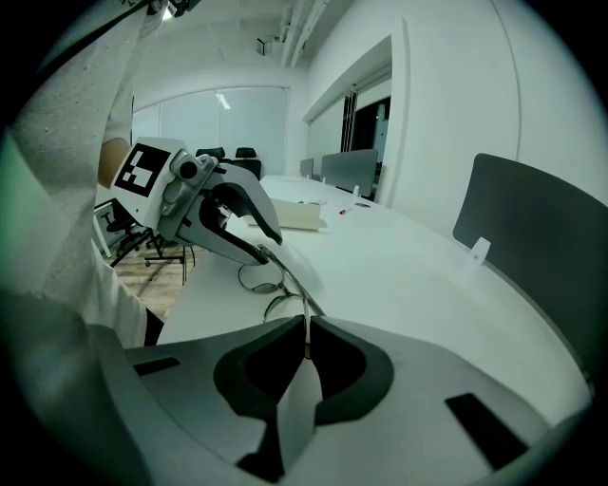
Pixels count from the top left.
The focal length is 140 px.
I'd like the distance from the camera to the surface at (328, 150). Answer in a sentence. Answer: The surface at (328, 150) sits 166.2 centimetres from the camera.
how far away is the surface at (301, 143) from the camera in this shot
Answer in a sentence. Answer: The distance between the lens and the surface at (301, 143) is 233.4 centimetres.
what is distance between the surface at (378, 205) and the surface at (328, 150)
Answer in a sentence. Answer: The vector from the surface at (378, 205) to the surface at (328, 150) has a length of 146.2 centimetres.
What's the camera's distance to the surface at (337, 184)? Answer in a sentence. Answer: The distance from the camera to the surface at (337, 184) is 104.3 centimetres.
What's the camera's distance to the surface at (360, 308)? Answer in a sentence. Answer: The surface at (360, 308) sits 14.2 centimetres from the camera.
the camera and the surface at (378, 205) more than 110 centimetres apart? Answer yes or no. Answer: no
